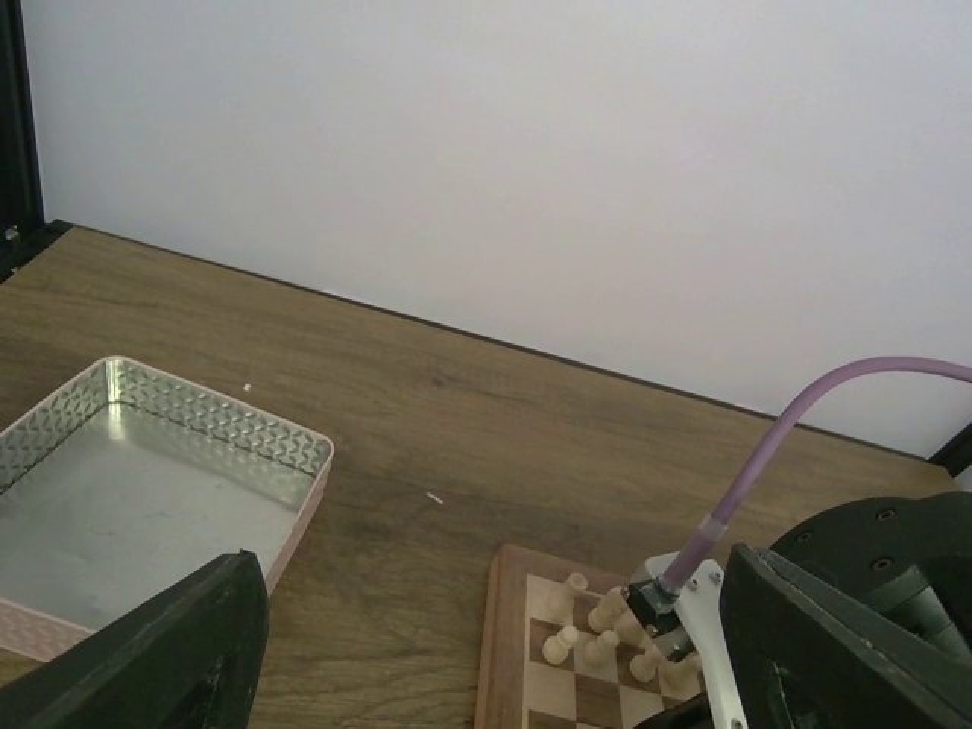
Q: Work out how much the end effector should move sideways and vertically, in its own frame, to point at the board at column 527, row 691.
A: Right: 21 mm, down: 251 mm.
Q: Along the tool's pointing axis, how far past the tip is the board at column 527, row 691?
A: 168 mm.
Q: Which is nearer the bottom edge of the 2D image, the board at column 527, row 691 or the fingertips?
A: The board at column 527, row 691.
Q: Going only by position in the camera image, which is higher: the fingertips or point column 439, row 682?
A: The fingertips.
